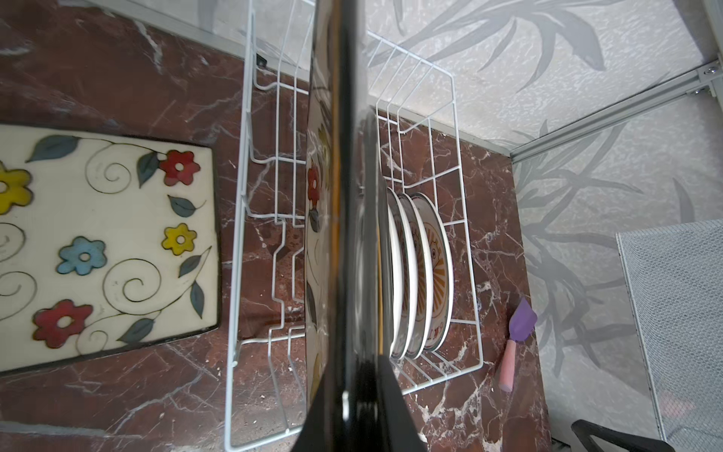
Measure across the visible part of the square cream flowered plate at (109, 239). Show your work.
Physical span ≈ 20.9 cm
Opposite edges: (110, 135), (110, 353)
Span in the image = 353 − 135 = 218 px
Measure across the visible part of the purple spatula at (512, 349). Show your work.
Physical span ≈ 19.8 cm
Opposite edges: (499, 386), (529, 304)
Span in the image = √((529 − 499)² + (386 − 304)²) = 87 px
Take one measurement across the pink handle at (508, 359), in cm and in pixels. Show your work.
Physical span ≈ 10.3 cm
Opposite edges: (505, 391), (511, 340)
Span in the image = √((511 − 505)² + (391 − 340)²) = 51 px
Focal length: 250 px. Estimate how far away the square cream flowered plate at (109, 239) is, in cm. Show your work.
Distance from the camera = focal length × physical span / span in the image = 250 × 20.9 / 218 = 24.0 cm
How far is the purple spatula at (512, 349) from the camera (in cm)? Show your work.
Distance from the camera = focal length × physical span / span in the image = 250 × 19.8 / 87 = 56.9 cm
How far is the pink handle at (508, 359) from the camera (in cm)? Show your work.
Distance from the camera = focal length × physical span / span in the image = 250 × 10.3 / 51 = 50.5 cm
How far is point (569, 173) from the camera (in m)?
0.673
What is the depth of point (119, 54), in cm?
30.7
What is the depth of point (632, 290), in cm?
47.1
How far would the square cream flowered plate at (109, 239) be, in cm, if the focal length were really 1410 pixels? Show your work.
Distance from the camera = focal length × physical span / span in the image = 1410 × 20.9 / 218 = 135.2 cm
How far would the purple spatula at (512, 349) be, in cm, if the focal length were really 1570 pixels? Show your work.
Distance from the camera = focal length × physical span / span in the image = 1570 × 19.8 / 87 = 357.3 cm
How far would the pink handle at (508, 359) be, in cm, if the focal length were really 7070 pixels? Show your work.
Distance from the camera = focal length × physical span / span in the image = 7070 × 10.3 / 51 = 1427.9 cm
